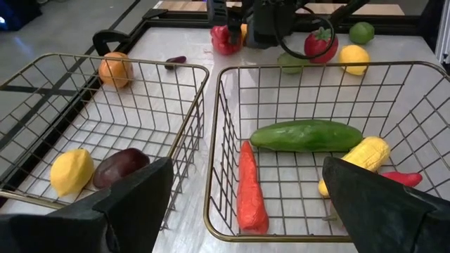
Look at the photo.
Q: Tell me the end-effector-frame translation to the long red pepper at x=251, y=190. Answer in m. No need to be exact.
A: right by 0.02m / down by 0.12m / forward by 0.16m
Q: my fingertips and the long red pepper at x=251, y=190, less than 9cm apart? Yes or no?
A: no
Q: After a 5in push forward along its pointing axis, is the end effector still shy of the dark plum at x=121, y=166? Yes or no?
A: yes
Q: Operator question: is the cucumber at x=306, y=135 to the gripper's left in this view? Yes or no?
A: no
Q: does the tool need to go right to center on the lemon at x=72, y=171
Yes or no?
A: no
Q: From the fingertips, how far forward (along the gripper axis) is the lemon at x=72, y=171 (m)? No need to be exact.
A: 0.18m
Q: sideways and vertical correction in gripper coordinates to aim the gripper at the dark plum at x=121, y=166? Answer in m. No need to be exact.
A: left by 0.15m / down by 0.09m
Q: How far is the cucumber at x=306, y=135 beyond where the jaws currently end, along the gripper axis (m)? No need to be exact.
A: 0.21m
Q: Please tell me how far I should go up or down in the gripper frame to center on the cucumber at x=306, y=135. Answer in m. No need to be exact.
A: down by 0.07m
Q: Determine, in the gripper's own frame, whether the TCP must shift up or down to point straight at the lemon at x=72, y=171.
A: down
